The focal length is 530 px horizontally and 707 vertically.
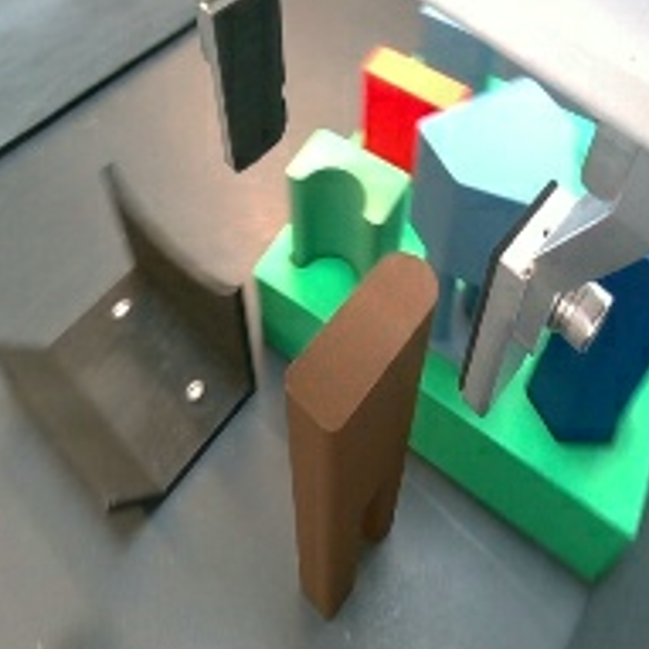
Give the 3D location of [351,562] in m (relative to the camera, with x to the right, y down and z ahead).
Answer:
(0.013, 0.086, 0.252)

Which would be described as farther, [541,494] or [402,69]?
[402,69]

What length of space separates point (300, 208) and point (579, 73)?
23.7 centimetres

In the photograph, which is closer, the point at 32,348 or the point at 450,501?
the point at 450,501

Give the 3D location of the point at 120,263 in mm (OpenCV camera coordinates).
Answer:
(-152, -34, 398)

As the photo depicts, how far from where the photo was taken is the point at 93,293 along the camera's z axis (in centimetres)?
38.3

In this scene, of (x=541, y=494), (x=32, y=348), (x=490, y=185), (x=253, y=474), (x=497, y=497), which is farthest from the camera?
(x=32, y=348)

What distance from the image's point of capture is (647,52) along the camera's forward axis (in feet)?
0.211

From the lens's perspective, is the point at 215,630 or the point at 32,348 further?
the point at 32,348

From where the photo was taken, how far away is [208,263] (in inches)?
15.64

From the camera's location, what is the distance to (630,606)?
255 mm

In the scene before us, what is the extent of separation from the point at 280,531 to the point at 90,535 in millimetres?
108

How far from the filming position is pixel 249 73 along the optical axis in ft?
0.493

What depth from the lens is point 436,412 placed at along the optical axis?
0.289 m

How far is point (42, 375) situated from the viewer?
323 millimetres

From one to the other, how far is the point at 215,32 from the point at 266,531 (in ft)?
0.714

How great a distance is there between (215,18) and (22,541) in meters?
0.263

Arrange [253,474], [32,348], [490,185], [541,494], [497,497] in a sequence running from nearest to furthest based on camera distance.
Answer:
[490,185] → [541,494] → [497,497] → [253,474] → [32,348]

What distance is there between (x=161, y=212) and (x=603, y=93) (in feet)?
1.287

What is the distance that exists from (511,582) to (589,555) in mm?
42

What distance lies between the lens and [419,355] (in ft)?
0.630

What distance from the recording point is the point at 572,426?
260 millimetres

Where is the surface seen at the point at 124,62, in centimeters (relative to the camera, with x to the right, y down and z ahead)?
(-18.9, -18.6, 50.8)
